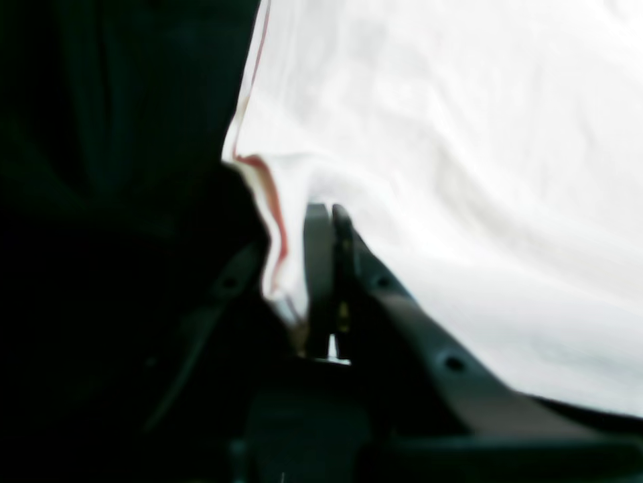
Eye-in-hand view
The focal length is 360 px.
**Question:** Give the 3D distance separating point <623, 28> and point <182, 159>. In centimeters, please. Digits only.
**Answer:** 44.1

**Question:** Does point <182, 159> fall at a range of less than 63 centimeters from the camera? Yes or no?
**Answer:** Yes.

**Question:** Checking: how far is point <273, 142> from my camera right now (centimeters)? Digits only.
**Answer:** 26.4

